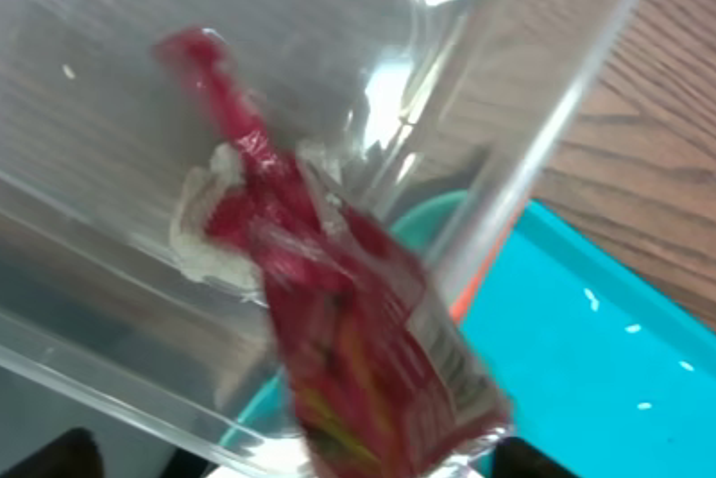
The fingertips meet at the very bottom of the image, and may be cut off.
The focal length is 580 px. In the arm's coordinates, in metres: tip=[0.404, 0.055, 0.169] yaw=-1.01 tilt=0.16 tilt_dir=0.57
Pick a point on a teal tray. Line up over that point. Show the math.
Teal tray: pixel (647, 405)
Spot straight below the gripper: (294, 317)
Gap right in the picture ≈ 0.173 m
Gap up in the picture ≈ -0.092 m
Picture right, in the arm's axes = (cos(yaw), sin(yaw)) = (cos(-1.01), sin(-1.01)) = (0.532, -0.847)
Picture up, in the arm's axes = (-sin(yaw), cos(yaw)) = (0.847, 0.532)
Move = gap right * picture right + gap up * picture up = 0.173 * (0.532, -0.847) + (-0.092) * (0.847, 0.532) = (0.014, -0.195) m
New position = tip + move = (0.404, 0.055) + (0.014, -0.195) = (0.418, -0.140) m
Distance to move = sqrt(0.014^2 + (-0.195)^2) = 0.196 m
Lined up before the move (within 0.02 m)? 0.196 >= 0.02, so no
